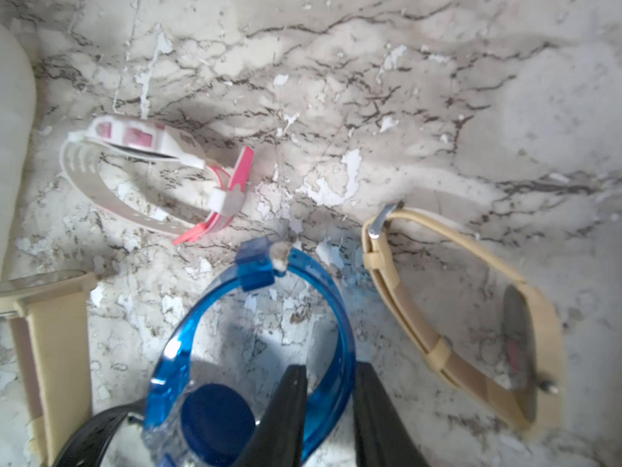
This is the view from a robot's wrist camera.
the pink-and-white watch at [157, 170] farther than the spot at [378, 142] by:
2 centimeters
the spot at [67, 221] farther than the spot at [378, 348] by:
3 centimeters
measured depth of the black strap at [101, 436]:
12 centimeters
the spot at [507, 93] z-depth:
10 centimeters
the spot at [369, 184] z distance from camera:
11 centimeters
